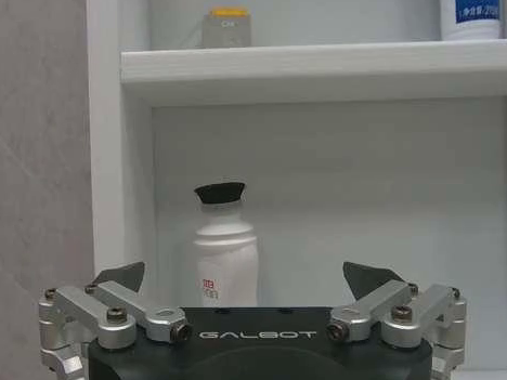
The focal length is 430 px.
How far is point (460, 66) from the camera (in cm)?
22.4
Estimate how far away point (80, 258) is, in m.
0.335
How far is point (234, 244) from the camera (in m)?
0.256
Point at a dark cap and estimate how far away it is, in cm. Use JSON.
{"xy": [222, 193], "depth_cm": 25.8}
